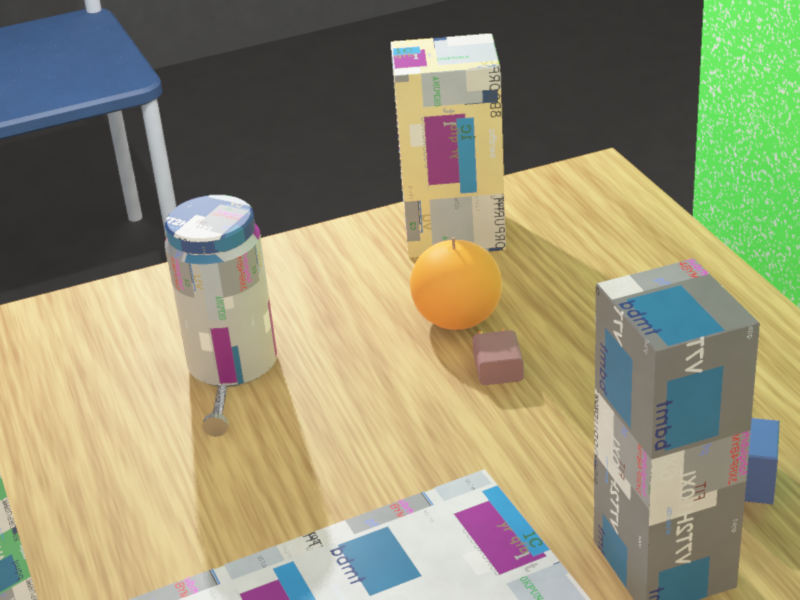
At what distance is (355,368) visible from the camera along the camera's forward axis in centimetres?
114.3

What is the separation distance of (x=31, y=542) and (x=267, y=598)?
0.183m

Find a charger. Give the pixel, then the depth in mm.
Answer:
(498, 357), 1104 mm

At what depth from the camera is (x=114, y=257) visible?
2.854 metres

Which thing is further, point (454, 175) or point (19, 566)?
point (454, 175)

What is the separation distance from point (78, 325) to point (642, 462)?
56.8 cm

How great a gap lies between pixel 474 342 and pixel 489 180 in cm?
17.4

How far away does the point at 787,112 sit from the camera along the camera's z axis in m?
1.300

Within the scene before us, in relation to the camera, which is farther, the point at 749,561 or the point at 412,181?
the point at 412,181

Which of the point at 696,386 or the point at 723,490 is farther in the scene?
the point at 723,490

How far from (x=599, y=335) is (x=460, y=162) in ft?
1.291

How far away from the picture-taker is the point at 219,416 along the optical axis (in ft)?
3.525

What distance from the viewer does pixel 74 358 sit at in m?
1.182

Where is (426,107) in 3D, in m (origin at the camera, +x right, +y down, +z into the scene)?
(0.022, -0.160, 1.192)

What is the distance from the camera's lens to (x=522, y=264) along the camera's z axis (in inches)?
49.35

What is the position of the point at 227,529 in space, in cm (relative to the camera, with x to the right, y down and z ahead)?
(-12.0, 16.0, 99.7)

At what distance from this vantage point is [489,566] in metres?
0.949

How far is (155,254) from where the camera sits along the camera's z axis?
2852mm
